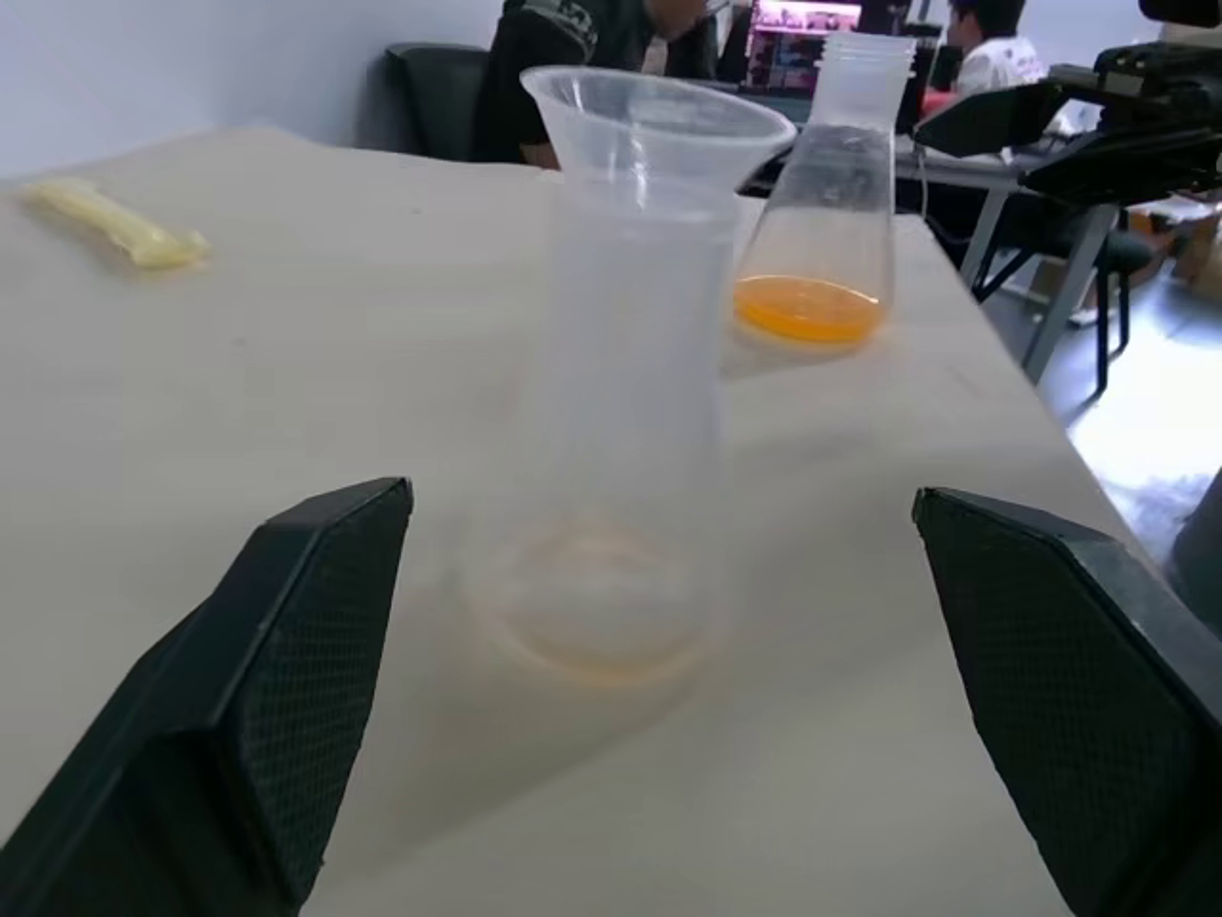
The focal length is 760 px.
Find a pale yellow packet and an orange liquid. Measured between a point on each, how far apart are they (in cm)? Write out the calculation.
Pale yellow packet: at (155, 249), depth ≈ 43.7 cm
Orange liquid: at (787, 306), depth ≈ 41.7 cm
Difference in the image plane ≈ 36.7 cm
Depth difference = 43.7 - 41.7 = 2.0 cm
Straight-line distance = √(difference in the image plane² + depth difference²) = √(36.7² + 2.0²) = 36.8 cm
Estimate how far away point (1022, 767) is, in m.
0.077
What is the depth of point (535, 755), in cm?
17.4
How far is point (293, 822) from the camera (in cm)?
6.5
